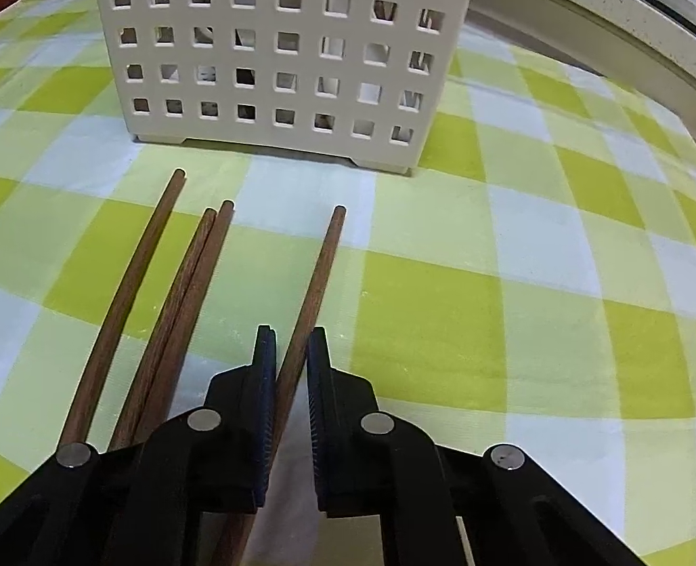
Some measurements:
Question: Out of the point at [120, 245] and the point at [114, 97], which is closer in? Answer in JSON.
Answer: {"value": "point at [120, 245]"}

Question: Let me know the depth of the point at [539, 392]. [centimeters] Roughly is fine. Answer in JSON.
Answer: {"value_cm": 14}

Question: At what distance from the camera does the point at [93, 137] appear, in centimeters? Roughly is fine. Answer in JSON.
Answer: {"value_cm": 18}

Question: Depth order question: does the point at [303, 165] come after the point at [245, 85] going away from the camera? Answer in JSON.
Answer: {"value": true}

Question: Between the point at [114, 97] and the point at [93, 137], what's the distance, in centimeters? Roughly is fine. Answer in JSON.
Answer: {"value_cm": 4}

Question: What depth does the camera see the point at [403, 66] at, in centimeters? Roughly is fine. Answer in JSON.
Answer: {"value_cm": 14}

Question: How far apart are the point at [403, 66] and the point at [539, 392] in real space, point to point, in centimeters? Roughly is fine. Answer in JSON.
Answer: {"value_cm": 13}

